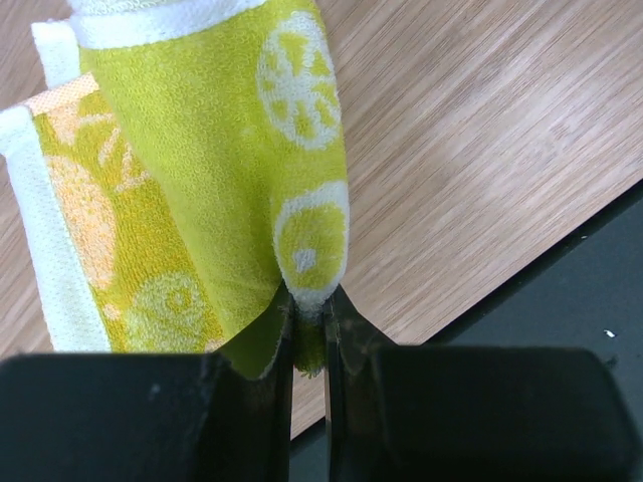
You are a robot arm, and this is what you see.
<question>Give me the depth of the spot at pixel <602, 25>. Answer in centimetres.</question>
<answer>Roughly 12.5 centimetres from the viewpoint.</answer>
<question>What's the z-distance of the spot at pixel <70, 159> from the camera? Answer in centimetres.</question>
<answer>Roughly 14.7 centimetres from the viewpoint.</answer>
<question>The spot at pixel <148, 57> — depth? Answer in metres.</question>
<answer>Close to 0.132 metres.</answer>
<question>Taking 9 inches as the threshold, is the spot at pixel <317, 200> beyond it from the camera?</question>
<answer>No</answer>
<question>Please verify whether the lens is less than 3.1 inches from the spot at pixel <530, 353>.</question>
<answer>Yes</answer>
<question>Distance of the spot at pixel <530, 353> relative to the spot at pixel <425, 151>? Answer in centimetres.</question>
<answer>The distance is about 11.8 centimetres.</answer>
